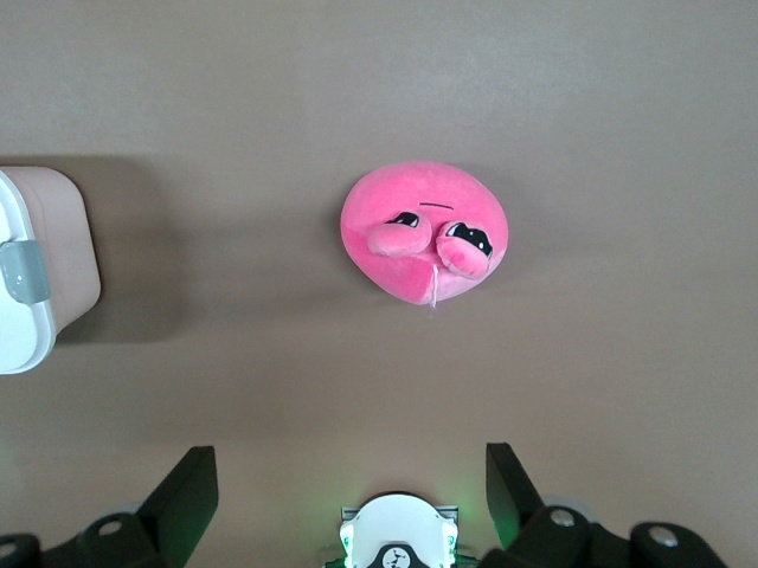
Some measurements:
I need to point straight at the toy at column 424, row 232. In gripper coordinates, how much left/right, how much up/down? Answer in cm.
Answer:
right 5.1 centimetres, up 7.8 centimetres
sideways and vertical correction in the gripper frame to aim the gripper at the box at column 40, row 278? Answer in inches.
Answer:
left 12.9 inches, up 1.3 inches
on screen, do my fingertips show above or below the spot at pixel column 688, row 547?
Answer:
above
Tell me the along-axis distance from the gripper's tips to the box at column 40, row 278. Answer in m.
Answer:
0.299 metres
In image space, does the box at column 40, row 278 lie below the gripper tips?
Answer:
no
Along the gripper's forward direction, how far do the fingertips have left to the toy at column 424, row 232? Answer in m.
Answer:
0.259 metres
